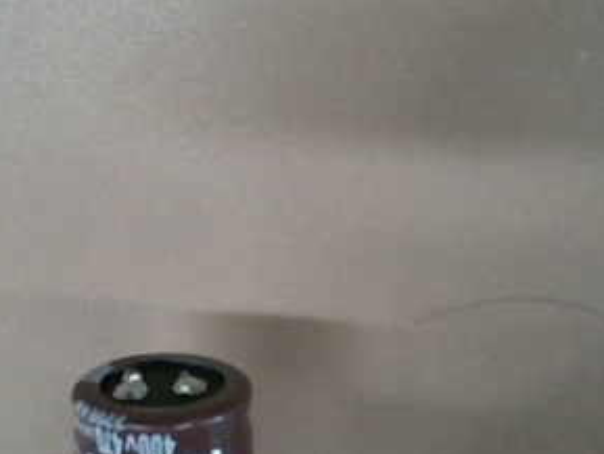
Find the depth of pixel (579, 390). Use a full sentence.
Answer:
Seen from the camera, pixel (579, 390) lies at a depth of 6.8 inches.
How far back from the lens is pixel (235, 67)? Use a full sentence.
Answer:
Pixel (235, 67) appears at a camera distance of 6.4 inches.
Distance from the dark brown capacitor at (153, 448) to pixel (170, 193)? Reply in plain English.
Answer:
Straight-line distance, pixel (170, 193) to the dark brown capacitor at (153, 448): 2.5 inches.
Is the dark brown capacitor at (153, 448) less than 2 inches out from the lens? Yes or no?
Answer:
no
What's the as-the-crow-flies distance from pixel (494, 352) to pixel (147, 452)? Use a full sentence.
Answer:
The straight-line distance between pixel (494, 352) and pixel (147, 452) is 3.2 inches.
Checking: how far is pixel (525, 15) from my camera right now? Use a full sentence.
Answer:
Pixel (525, 15) appears at a camera distance of 6.1 inches.
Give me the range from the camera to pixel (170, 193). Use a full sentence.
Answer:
From the viewpoint of this photo, pixel (170, 193) is 6.7 inches away.
